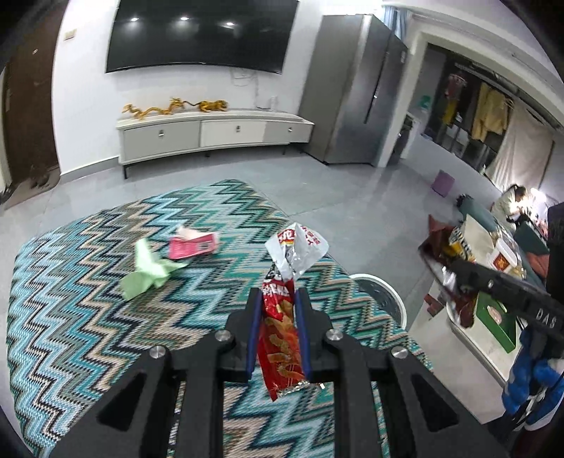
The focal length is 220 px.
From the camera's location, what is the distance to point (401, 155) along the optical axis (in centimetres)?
311.1

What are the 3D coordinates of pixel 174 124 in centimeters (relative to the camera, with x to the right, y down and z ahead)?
(-74.8, -80.2, 126.4)

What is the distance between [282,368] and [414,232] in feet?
5.854

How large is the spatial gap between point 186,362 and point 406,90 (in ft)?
10.239

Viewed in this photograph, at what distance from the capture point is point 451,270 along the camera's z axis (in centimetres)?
12.9

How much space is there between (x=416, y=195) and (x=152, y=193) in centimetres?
269.5

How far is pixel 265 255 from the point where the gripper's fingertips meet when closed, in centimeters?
21.5

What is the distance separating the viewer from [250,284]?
296 mm

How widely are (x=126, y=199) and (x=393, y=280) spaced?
165.1cm

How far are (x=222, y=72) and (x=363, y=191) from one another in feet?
5.428

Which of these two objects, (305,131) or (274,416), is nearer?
(274,416)

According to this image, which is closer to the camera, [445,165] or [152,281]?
[152,281]

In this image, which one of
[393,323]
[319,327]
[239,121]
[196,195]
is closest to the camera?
[319,327]

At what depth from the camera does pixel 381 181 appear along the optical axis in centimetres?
222.1

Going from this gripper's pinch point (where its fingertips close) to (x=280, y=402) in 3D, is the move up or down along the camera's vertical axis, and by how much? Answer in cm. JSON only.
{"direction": "down", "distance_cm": 14.1}

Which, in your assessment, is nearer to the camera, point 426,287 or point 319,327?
point 319,327

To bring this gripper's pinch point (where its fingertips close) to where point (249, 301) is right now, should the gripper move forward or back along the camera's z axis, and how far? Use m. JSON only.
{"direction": "back", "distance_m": 0.023}

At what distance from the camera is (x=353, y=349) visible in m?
0.071

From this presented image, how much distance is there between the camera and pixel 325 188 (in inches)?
67.04

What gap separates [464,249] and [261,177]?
62.28 inches

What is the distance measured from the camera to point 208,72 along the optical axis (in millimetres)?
1328

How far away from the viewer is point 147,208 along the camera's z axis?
0.372 metres

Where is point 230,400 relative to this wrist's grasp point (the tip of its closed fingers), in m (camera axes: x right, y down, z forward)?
(-0.050, 0.134, 0.042)

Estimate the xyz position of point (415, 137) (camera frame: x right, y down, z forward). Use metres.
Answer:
(2.429, -1.769, 3.002)

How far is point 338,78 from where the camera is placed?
1.601 meters

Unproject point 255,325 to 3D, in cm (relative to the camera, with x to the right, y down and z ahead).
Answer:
(-1.0, 4.0, 9.1)

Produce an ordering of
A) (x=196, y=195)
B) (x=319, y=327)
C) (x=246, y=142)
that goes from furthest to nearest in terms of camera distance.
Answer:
(x=246, y=142) > (x=196, y=195) > (x=319, y=327)
